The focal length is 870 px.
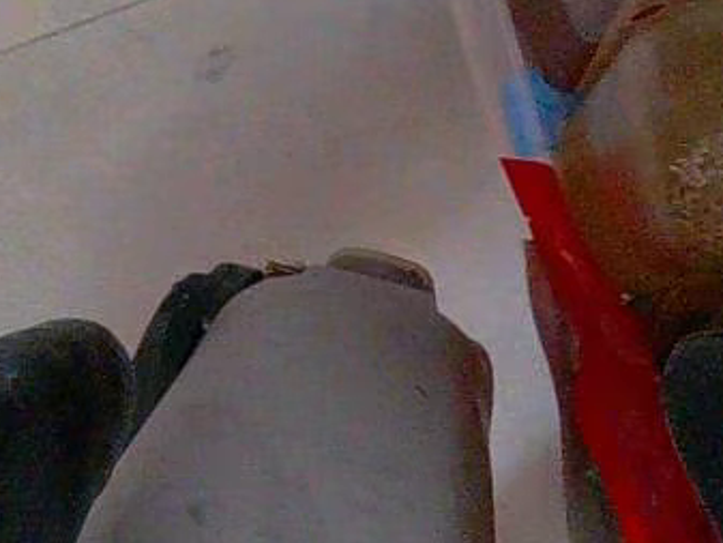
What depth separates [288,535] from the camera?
11.9 cm

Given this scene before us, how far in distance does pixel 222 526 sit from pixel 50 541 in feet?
0.120

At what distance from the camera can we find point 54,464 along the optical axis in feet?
0.272

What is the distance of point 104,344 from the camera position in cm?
10.0

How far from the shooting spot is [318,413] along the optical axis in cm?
14.5

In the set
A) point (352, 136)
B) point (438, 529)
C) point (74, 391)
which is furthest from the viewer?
point (352, 136)

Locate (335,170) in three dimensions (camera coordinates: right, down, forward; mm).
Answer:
(-16, -62, 534)

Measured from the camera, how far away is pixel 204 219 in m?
0.536

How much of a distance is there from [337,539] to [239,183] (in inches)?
17.01

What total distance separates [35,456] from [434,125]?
0.472 metres

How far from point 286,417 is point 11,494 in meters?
0.071

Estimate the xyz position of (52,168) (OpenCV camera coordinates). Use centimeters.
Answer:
(-19.4, -6.5, 54.1)

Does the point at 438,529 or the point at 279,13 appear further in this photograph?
the point at 279,13

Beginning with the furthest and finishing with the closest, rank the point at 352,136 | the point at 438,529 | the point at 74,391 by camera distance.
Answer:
the point at 352,136 → the point at 438,529 → the point at 74,391

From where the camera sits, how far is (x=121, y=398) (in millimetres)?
102

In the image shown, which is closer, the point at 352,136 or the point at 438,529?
the point at 438,529

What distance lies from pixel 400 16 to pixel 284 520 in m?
0.462

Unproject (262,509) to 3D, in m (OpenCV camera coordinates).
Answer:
(-0.014, 0.033, 0.121)

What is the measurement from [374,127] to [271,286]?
345 mm

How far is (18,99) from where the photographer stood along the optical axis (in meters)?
0.544

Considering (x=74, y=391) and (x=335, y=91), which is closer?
(x=74, y=391)

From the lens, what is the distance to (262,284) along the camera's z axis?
206 mm

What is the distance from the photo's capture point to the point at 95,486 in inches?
3.75
